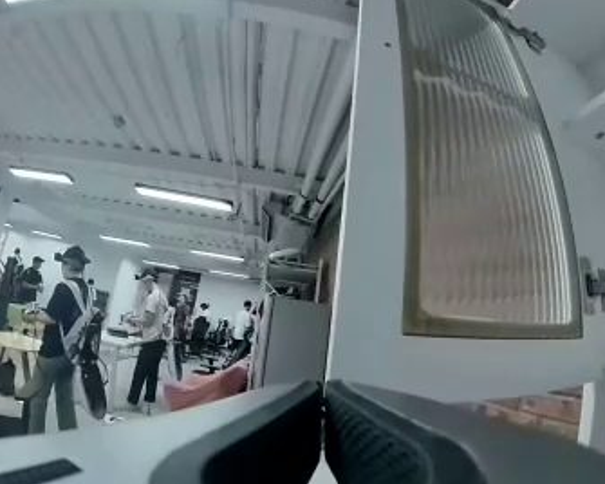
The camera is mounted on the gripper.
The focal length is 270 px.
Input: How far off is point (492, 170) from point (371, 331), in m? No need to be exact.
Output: 0.2 meters
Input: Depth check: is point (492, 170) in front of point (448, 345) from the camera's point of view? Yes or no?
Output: no
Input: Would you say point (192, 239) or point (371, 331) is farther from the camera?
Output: point (192, 239)
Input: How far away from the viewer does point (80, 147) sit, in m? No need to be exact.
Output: 2.8 meters
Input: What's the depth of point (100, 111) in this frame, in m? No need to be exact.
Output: 2.3 meters
